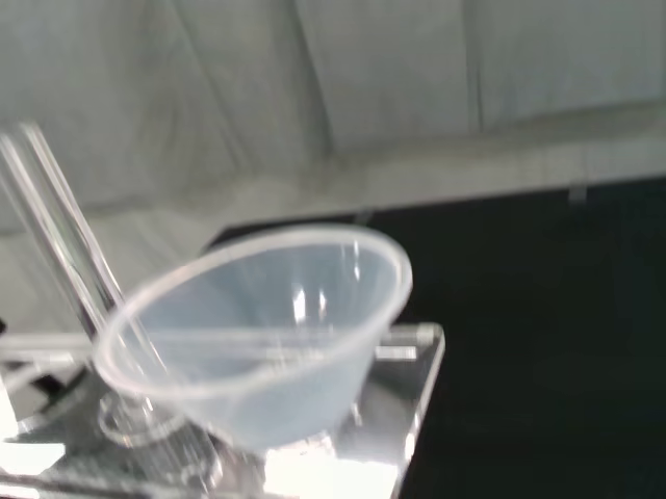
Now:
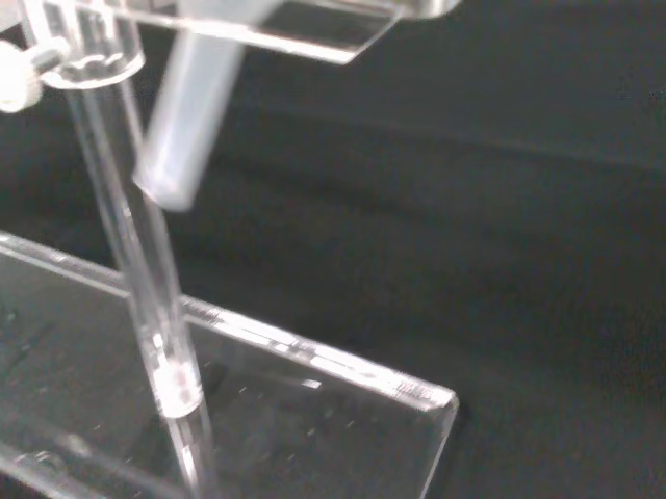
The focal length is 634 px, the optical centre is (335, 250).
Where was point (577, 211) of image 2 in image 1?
[620, 455]
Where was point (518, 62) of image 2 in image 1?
[540, 287]
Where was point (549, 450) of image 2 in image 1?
out of view
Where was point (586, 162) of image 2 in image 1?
[620, 393]
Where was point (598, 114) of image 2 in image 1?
[624, 333]
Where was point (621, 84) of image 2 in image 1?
[641, 292]
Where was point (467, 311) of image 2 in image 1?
out of view
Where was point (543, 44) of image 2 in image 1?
[560, 260]
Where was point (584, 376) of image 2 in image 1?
out of view
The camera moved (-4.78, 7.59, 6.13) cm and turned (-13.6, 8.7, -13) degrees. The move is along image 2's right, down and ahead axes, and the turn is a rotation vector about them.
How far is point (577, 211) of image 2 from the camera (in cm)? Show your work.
In image 1: (620, 455)
Lens distortion: small
Corrected for the turn = (620, 455) rotated by (13.6, -8.7, 13) degrees = (468, 335)
Shift in y = 335 - 211 = 124 px
Pixels from centre = 335 - 250 = 85 px
Depth = (focal length × move down - pixels from centre × move ahead) / shift = (634 × 7.59 - 85 × 6.13) / 124 = (4812.06 - 521.05) / 124 = 4291.01 / 124 = 34.6 cm
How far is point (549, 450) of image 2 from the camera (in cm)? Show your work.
In image 1: out of view, so can't triangulate
Depth ≈ 24.2 cm
